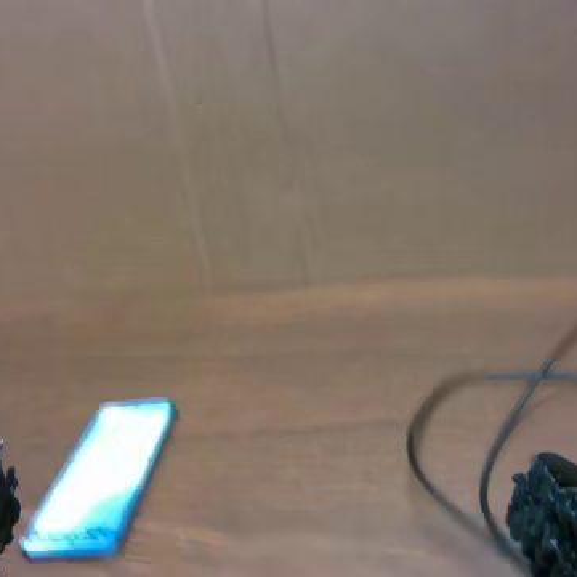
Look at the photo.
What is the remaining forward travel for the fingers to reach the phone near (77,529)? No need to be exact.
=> 19cm
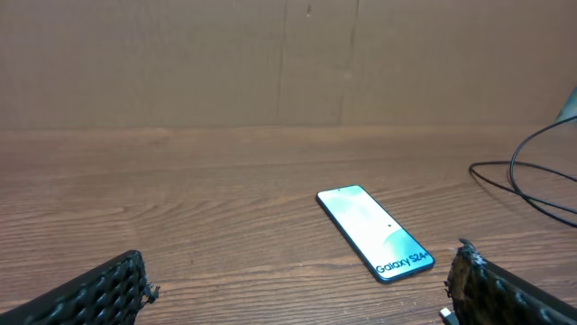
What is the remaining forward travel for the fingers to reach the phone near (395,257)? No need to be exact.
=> 17cm
